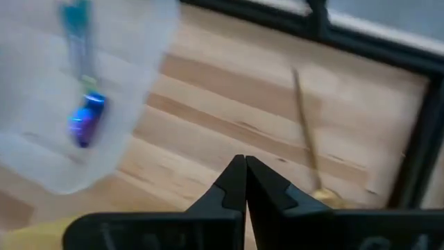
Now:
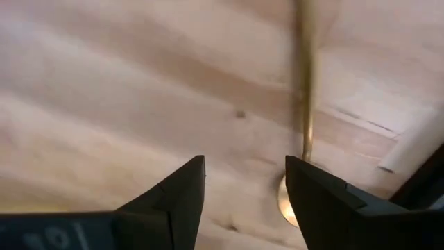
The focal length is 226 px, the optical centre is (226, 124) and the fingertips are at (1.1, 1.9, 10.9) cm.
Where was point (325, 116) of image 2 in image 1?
[323, 158]
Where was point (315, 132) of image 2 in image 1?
[321, 168]
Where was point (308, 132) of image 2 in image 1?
[318, 168]
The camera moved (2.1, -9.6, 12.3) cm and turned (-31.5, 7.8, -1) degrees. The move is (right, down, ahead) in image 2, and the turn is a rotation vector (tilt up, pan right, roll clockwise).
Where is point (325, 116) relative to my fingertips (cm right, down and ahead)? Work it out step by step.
Match in image 1: (323, 158)
Lens distortion: small
Without the rotation = (323, 158) rotated by (31.5, -7.8, 1) degrees = (294, 31)
Parallax in y = 31 - 116 = -85 px
Pixels from centre = 31 - 124 = -93 px
Depth = (focal length · move down - pixels from centre · move ahead) / parallax = (226 · (-9.6) - (-93) · 12.3) / (-85) = (-2169.6 - (-1143.9)) / (-85) = -1025.7 / (-85) = 12.1 cm
Right of the camera = (x - centre x) · depth / focal length = (325 - 226) · 12.1 / 226 = 5.3 cm
Down from the camera = (y - centre y) · depth / focal length = (116 - 124) · 12.1 / 226 = -0.4 cm
From the fingertips = (right, down, depth) - fingertips = (5.3, -0.4, 12.1) - (1.1, 1.9, 10.9) = (4.2, -2.3, 1.2) cm
Is that point where the fingertips would close? no
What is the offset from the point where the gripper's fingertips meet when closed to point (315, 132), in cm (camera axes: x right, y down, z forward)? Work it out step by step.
Match in image 1: (321, 168)
Lens distortion: small
Without the rotation = (321, 168) rotated by (31.5, -7.8, 1) degrees = (290, 42)
Parallax in y = 42 - 132 = -90 px
Pixels from centre = 42 - 124 = -82 px
Depth = (focal length · move down - pixels from centre · move ahead) / parallax = (226 · (-9.6) - (-82) · 12.3) / (-90) = (-2169.6 - (-1008.6)) / (-90) = -1161 / (-90) = 12.9 cm
Right of the camera = (x - centre x) · depth / focal length = (315 - 226) · 12.9 / 226 = 5.1 cm
Down from the camera = (y - centre y) · depth / focal length = (132 - 124) · 12.9 / 226 = 0.5 cm
From the fingertips = (right, down, depth) - fingertips = (5.1, 0.5, 12.9) - (1.1, 1.9, 10.9) = (4.0, -1.4, 2.0) cm
Is that point where the fingertips would close? no
